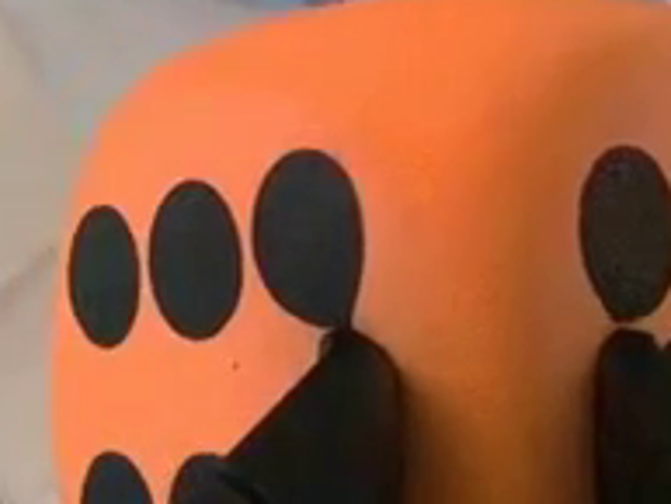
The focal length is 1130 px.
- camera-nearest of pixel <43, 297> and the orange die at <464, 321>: The orange die at <464, 321>
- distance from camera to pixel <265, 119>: 10 cm
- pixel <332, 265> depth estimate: 10 cm
